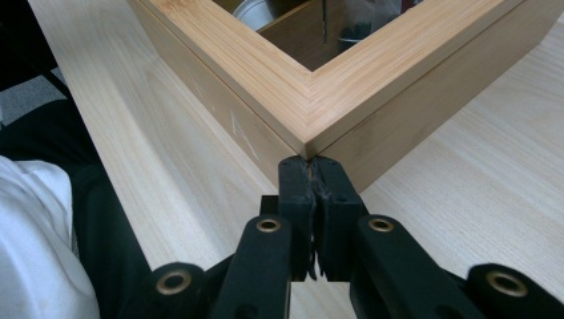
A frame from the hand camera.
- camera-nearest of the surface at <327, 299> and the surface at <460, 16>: the surface at <460, 16>
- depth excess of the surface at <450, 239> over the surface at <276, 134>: 4.4 cm
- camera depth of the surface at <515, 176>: 16.8 cm
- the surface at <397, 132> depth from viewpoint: 14.5 cm
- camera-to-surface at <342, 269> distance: 7.7 cm
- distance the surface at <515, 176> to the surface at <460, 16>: 10.6 cm
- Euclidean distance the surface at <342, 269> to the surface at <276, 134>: 5.4 cm
